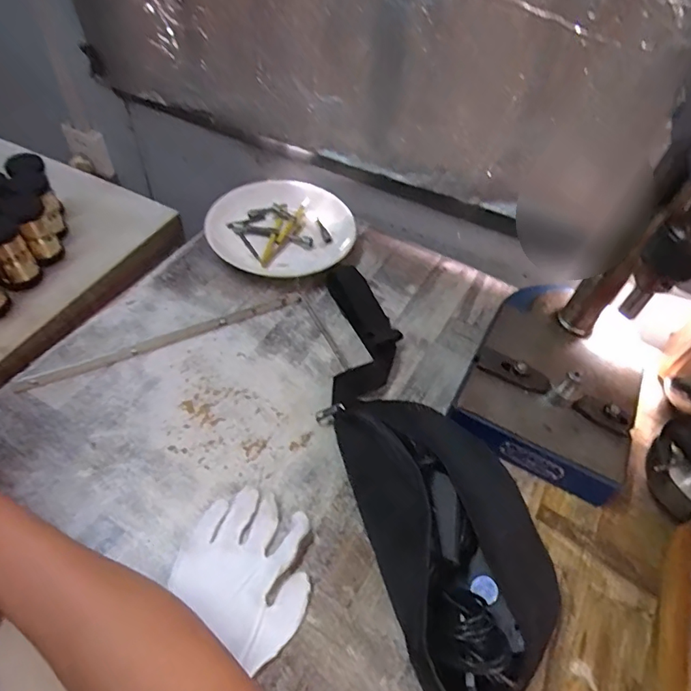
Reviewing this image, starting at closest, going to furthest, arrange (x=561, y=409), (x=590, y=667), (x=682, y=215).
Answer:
(x=682, y=215), (x=590, y=667), (x=561, y=409)

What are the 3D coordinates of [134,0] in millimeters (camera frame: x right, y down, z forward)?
(-307, -502, 709)

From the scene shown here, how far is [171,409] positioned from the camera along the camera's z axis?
1.702ft

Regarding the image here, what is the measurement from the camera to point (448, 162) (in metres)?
0.623

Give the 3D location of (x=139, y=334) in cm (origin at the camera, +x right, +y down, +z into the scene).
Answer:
(-24.3, -1.3, 57.5)

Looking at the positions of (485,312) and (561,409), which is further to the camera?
(485,312)

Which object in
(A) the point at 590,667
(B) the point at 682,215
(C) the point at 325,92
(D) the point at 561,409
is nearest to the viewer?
(B) the point at 682,215

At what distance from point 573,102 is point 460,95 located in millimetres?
121

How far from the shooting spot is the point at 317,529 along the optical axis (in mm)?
457

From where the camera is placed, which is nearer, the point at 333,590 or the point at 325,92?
the point at 333,590

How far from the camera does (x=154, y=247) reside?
2.336 feet

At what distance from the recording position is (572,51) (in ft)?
1.596

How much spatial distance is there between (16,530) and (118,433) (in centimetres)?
13.8

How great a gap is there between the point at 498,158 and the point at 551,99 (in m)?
0.086

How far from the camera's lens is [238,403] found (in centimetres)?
53.3

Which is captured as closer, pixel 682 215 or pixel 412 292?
pixel 682 215

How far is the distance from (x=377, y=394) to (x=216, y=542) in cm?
22.0

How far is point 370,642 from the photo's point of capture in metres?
0.405

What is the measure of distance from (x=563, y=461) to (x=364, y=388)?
0.214 metres

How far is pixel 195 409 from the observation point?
521mm

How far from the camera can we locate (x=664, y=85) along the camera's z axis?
474 mm

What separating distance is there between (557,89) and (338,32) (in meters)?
0.266

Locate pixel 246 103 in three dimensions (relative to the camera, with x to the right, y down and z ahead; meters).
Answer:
(-0.140, -0.339, 0.684)
